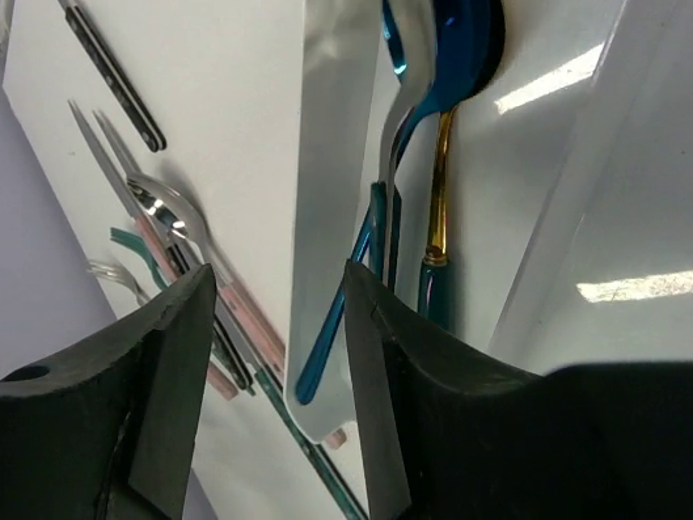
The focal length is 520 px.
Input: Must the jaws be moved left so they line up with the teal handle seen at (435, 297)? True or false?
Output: False
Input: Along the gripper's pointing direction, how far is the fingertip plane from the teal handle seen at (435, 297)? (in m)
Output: Approximately 0.013 metres
